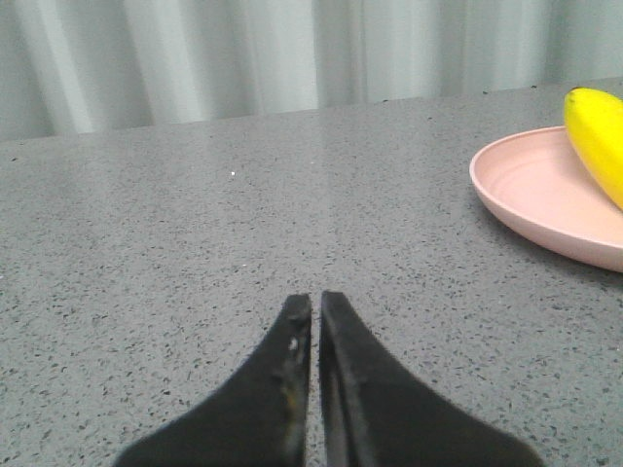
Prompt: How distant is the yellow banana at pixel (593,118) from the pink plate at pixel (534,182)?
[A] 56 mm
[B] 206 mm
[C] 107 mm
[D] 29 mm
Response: [A]

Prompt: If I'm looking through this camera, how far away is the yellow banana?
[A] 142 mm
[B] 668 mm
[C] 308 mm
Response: [C]

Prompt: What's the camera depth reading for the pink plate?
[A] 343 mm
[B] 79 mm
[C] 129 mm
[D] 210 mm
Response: [A]

